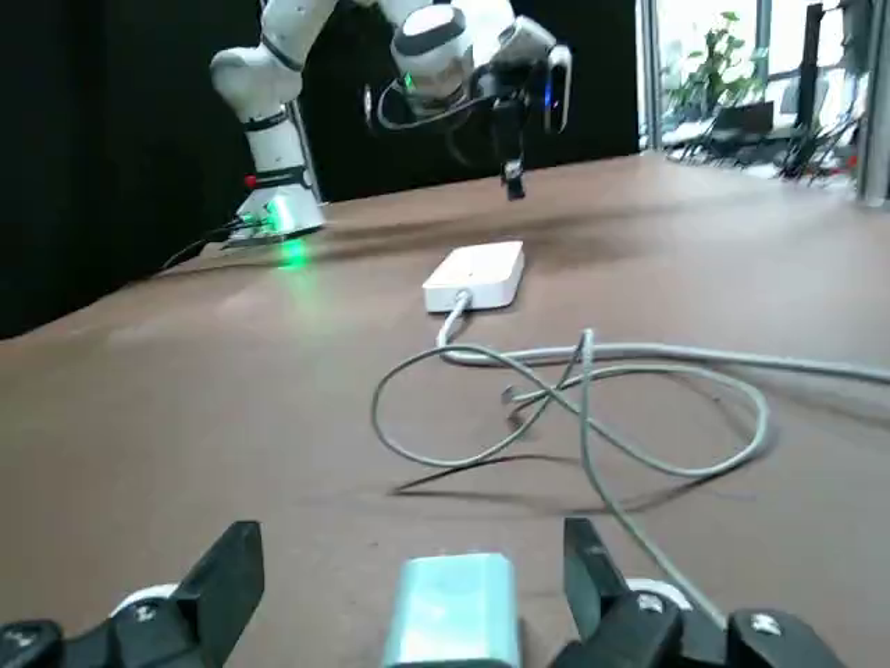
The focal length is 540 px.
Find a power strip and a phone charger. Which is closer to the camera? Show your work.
Power strip: at (487, 270), depth: about 55.2 cm
Phone charger: at (455, 618), depth: about 17.0 cm
Compare the depths: 17.0 < 55.2
Closer to the camera: phone charger
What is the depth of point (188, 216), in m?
1.174
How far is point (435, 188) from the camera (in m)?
1.806
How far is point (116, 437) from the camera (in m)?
0.393
